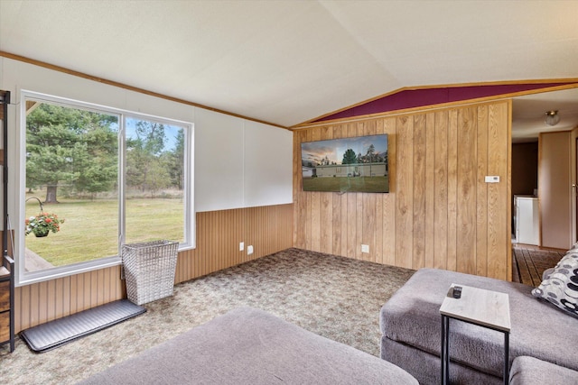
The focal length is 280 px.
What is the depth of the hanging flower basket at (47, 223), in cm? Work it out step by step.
Edges: (25, 222), (64, 222)
Real size ≈ 34.3 cm
Size in the image = 64 − 25 = 39 px
Distance from the camera = focal length × real size / size in the image = 280 × 34.3 / 39 = 246.3 cm
